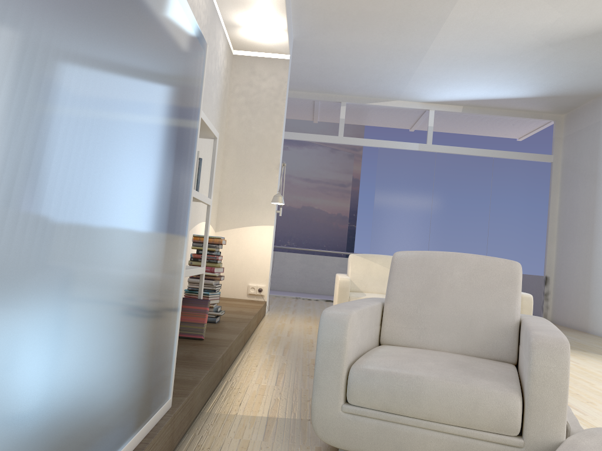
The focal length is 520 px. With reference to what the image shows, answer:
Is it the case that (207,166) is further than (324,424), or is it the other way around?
(207,166)

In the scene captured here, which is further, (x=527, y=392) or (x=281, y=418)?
(x=281, y=418)

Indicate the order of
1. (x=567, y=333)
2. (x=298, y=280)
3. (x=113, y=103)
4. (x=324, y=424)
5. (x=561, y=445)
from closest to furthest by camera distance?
(x=113, y=103) < (x=561, y=445) < (x=324, y=424) < (x=567, y=333) < (x=298, y=280)

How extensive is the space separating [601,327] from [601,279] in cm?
69

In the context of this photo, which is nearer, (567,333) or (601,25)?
(601,25)

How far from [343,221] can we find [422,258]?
1333 cm

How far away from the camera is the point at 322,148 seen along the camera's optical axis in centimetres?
1535

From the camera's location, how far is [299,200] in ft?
48.7

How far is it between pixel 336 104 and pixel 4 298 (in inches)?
350

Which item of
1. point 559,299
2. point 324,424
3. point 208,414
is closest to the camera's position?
point 324,424

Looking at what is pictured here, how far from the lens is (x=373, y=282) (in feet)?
20.8

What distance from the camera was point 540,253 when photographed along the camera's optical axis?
893cm

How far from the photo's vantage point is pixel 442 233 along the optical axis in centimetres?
896

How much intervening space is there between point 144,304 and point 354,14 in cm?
535

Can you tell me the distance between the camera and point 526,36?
6.16 m

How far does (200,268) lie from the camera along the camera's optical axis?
3383 millimetres

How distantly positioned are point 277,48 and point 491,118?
4804 millimetres

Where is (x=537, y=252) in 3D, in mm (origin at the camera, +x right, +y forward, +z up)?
(4042, 8929, -458)

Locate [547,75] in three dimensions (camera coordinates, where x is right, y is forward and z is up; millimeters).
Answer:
(3449, 7309, 2106)

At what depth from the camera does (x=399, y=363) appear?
6.76 feet

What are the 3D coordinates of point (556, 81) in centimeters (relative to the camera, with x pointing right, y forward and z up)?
(369, 753, 207)

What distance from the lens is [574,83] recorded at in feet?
24.6

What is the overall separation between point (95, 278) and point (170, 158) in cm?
60
